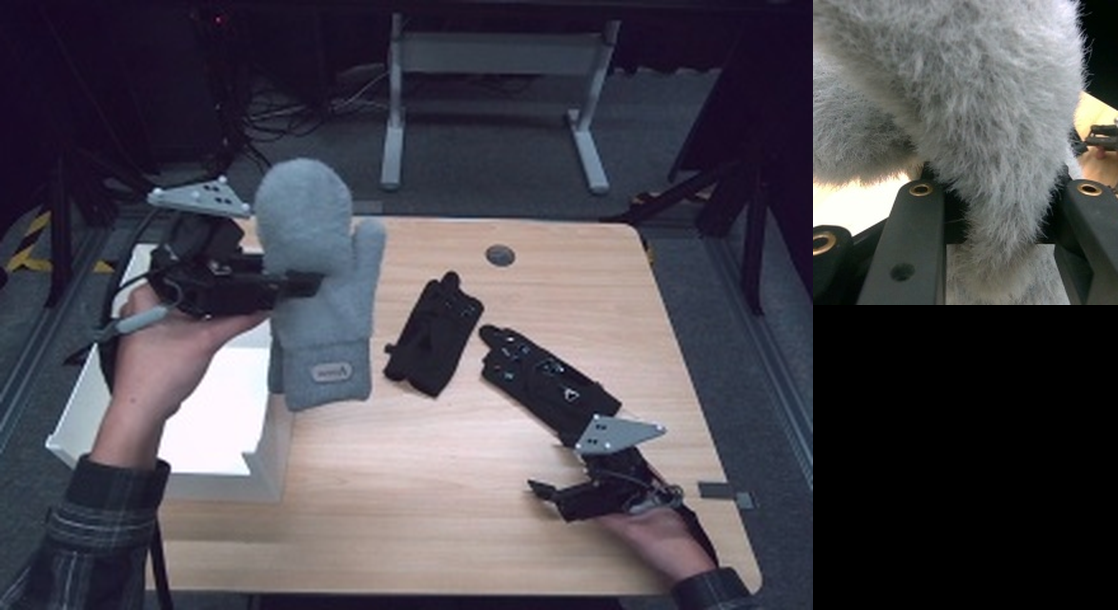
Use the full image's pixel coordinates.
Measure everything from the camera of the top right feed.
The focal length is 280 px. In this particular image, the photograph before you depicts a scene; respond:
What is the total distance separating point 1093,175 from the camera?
1.537 ft

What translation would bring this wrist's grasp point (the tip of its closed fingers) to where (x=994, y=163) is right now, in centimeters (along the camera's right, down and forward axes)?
(-0.5, 0.1, -4.0)

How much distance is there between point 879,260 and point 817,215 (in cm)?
37.7

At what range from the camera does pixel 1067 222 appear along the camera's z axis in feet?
0.24

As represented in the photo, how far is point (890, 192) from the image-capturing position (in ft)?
1.34

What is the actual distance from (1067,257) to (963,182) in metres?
0.04

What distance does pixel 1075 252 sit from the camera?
72 mm

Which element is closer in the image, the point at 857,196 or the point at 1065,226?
the point at 1065,226

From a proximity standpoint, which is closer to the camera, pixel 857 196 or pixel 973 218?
pixel 973 218

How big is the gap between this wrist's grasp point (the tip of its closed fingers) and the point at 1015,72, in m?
0.05

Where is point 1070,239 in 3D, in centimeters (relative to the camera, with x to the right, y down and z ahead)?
(2.8, 2.3, 7.3)

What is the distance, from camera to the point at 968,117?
0.225 feet

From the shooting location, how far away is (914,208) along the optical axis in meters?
0.07

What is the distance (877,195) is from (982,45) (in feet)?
1.23

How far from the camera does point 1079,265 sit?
2.75 inches

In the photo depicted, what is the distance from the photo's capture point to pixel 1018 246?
0.08m

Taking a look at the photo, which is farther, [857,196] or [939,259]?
[857,196]

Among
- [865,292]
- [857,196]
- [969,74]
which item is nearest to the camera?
[865,292]

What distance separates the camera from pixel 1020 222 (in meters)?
0.08

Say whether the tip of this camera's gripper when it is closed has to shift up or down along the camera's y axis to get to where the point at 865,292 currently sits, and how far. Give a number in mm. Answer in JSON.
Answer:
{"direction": "down", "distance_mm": 21}

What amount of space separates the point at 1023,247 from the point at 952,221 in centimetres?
2.2

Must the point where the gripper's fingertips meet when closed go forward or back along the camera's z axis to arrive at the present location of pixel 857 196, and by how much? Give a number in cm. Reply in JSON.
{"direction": "forward", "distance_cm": 28.7}

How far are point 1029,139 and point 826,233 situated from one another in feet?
0.17

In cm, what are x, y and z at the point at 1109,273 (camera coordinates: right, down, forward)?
(2.7, 2.3, 5.1)

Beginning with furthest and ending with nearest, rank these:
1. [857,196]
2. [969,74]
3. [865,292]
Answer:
[857,196] > [969,74] > [865,292]

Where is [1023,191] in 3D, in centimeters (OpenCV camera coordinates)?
(1.6, 1.0, 7.4)
